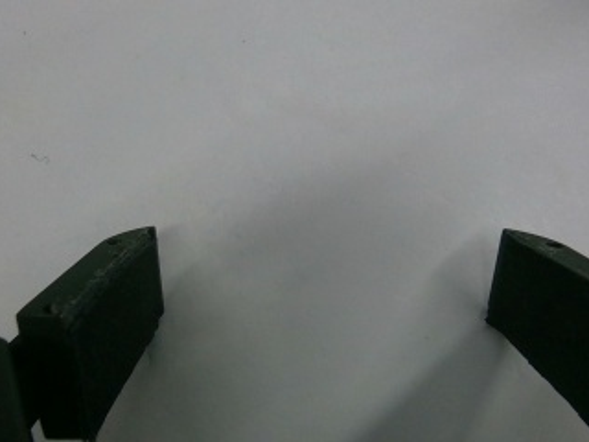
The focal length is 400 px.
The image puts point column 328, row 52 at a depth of 137 mm.
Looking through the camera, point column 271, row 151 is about 122 mm away.
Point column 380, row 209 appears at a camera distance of 115 mm.
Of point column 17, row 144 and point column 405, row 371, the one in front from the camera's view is point column 405, row 371.
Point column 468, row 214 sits 114 mm from the camera.
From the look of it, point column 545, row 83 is 132 mm from the camera.
